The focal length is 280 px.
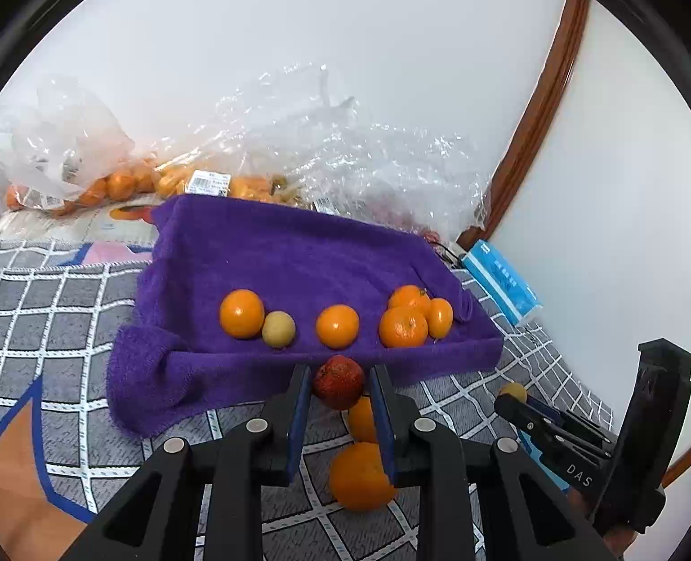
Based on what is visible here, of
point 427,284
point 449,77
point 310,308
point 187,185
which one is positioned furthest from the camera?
point 449,77

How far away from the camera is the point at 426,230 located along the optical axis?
19.17 inches

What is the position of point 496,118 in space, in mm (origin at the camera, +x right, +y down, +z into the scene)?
(363, -400, 512)

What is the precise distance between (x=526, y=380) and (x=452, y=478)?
0.970 ft

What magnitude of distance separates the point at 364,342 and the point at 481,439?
0.135 meters

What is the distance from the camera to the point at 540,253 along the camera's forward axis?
0.551m

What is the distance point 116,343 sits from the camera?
92 mm

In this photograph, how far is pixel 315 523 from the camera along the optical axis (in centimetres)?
9.9

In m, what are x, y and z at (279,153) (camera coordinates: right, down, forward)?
(-0.088, -0.173, 0.338)

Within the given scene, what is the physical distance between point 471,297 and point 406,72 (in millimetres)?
408

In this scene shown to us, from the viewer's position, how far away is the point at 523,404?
158mm

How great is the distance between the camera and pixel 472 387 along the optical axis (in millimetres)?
233

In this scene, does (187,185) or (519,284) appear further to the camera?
(519,284)

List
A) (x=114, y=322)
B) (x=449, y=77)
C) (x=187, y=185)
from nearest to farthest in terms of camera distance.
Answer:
(x=114, y=322) → (x=187, y=185) → (x=449, y=77)

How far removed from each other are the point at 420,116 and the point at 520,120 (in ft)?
1.139

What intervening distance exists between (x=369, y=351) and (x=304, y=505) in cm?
10.2

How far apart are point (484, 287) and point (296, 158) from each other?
1.178 feet

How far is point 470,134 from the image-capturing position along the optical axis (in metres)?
0.520

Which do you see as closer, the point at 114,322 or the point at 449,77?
the point at 114,322

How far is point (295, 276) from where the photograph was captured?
0.849ft

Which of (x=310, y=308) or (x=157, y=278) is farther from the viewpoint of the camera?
(x=310, y=308)

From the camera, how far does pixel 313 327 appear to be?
0.702 ft

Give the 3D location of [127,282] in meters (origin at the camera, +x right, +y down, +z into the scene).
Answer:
(-0.166, -0.002, 0.163)
